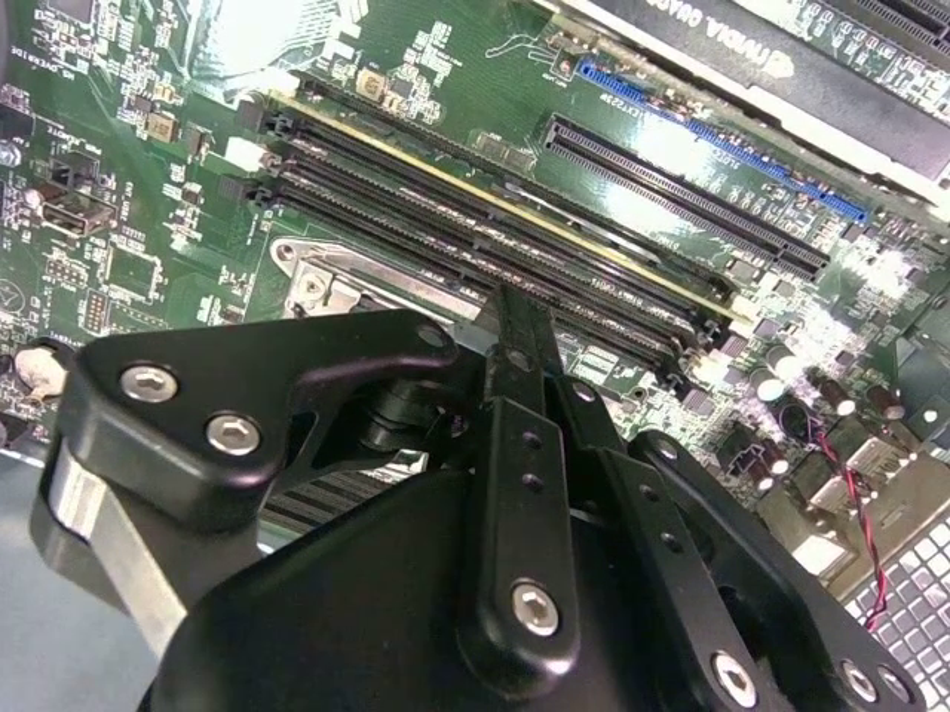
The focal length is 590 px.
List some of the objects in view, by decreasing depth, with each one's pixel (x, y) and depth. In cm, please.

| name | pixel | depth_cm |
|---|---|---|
| red and black wire | [851, 478] | 19.9 |
| green motherboard | [166, 163] | 17.9 |

